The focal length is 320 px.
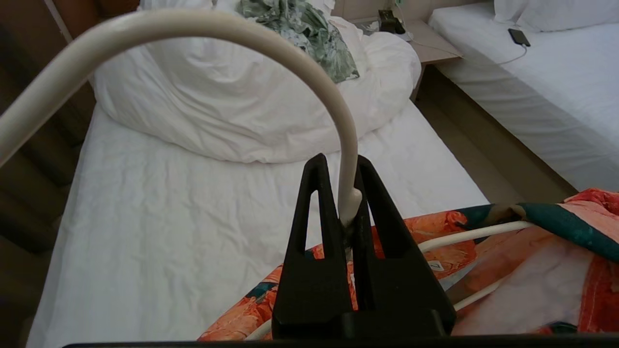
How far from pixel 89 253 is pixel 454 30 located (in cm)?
196.9

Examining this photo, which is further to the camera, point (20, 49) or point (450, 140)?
point (450, 140)

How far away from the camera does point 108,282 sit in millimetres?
729

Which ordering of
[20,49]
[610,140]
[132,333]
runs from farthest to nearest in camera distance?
[20,49] → [610,140] → [132,333]

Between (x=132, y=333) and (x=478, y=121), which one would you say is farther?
(x=478, y=121)

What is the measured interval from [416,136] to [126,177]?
0.942 metres

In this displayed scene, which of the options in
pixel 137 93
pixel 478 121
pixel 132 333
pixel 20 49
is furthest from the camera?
pixel 478 121

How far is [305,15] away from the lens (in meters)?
0.874

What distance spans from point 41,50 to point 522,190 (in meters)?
2.513

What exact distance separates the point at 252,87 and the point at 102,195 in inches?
20.77

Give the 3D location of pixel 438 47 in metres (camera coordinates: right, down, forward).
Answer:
(0.717, -0.738, 1.729)

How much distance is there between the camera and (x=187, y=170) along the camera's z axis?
969mm

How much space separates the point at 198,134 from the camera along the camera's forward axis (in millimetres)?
967

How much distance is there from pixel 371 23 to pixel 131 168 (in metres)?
1.544

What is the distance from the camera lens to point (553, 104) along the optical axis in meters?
1.274

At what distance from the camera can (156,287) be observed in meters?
0.726

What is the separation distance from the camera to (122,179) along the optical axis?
3.073 feet

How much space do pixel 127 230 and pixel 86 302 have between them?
0.620ft

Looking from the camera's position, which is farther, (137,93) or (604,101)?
(604,101)

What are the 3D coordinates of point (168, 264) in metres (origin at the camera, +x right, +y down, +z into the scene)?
(-0.345, 0.205, 0.765)

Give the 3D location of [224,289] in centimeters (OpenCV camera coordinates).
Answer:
(-19.6, 25.4, 72.6)

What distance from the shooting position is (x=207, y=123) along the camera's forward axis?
93.8 centimetres

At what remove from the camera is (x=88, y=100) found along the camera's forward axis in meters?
1.730
